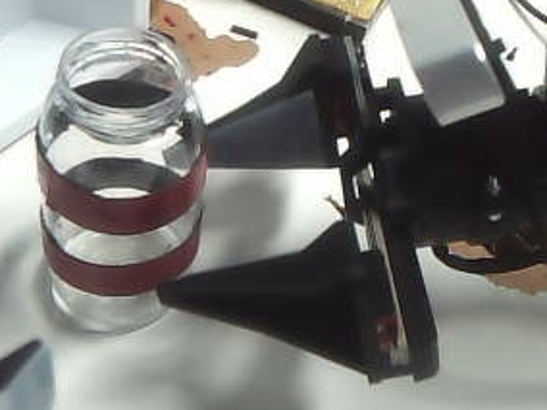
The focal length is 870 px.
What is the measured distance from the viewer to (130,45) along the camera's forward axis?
0.307m

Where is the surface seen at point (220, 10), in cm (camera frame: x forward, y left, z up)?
(53.4, 3.3, 12.0)

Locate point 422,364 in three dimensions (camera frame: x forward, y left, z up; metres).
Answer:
(0.286, -0.049, -0.052)

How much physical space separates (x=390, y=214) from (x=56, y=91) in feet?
0.402

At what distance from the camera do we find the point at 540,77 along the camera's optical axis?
53.8 centimetres

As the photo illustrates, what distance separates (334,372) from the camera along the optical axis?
1.266 ft

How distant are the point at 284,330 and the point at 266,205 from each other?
143mm

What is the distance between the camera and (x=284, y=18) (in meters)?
0.540

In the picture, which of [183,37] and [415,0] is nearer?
[415,0]

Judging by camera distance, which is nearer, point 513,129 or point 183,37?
point 513,129

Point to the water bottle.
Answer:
[122,187]

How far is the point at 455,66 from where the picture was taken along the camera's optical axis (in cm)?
25.6

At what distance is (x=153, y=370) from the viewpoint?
0.375 metres

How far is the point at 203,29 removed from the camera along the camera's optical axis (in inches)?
20.44

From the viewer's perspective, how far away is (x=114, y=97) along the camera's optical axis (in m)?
0.307

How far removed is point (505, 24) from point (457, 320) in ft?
0.800

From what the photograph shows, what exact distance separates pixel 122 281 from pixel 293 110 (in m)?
0.096

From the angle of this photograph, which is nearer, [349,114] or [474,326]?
[349,114]
